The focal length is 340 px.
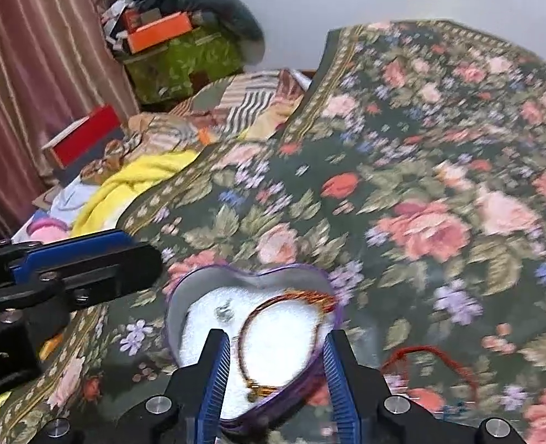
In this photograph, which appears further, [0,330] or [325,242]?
[325,242]

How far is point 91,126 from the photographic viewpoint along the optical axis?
3.398ft

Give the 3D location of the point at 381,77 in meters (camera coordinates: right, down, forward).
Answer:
(0.188, -0.256, 0.540)

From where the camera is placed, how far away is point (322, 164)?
29.9cm

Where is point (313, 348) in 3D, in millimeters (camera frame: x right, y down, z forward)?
(21, 63, 163)

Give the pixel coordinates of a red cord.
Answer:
(427,359)

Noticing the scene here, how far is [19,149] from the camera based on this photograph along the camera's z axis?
128.6 centimetres

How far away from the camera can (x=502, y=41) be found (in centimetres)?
55.3

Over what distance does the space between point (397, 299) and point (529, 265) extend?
0.09m

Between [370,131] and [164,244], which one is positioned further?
[370,131]

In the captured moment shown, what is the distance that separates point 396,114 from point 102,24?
5.679 ft

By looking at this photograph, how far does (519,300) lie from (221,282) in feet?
0.62

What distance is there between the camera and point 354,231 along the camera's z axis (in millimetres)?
231

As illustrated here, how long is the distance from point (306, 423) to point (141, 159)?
0.44 m

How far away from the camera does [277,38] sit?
1.54 meters

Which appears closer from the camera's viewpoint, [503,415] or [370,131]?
[503,415]

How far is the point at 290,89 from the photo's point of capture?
0.97 metres

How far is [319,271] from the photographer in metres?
0.19

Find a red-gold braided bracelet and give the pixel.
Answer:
(278, 339)
